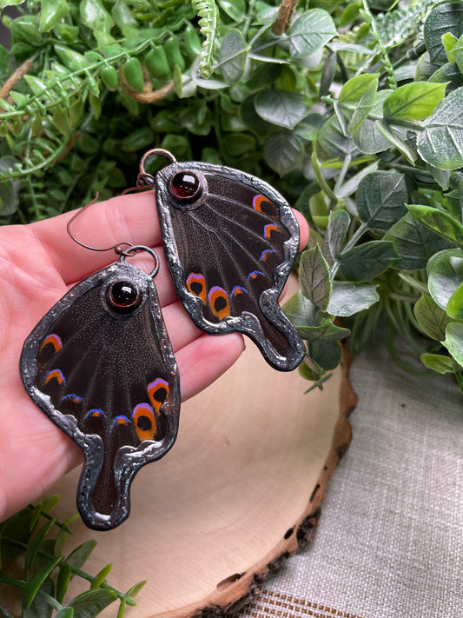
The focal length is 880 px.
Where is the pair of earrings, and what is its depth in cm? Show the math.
Pixel: (129, 334)
Edges: (77, 506), (260, 180)
Size in the image = √((260 - 77)² + (506 - 180)²) = 374 px
Physical size ≈ 9.5 cm
Distance from the camera = focal length × physical size / size in the image = 880 × 9.5 / 374 = 22.4 cm
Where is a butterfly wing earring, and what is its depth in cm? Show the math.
Pixel: (106, 382)
Edges: (80, 243), (111, 528)
Size in the image = √((111 - 80)² + (528 - 243)²) = 287 px
Physical size ≈ 7.1 cm
Distance from the camera = focal length × physical size / size in the image = 880 × 7.1 / 287 = 21.8 cm
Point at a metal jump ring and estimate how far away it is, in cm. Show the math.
Pixel: (140, 249)
Edges: (117, 248), (158, 263)
Size in the image = √((158 - 117)² + (263 - 248)²) = 44 px
Physical size ≈ 1.2 cm
Distance from the camera = focal length × physical size / size in the image = 880 × 1.2 / 44 = 24.0 cm
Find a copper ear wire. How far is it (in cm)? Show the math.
Pixel: (88, 246)
Edges: (72, 215), (120, 255)
Size in the image = √((120 - 72)² + (255 - 215)²) = 62 px
Physical size ≈ 1.6 cm
Distance from the camera = focal length × physical size / size in the image = 880 × 1.6 / 62 = 22.7 cm
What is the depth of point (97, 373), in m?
0.219
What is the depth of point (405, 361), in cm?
30.6
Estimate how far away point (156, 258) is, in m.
0.233
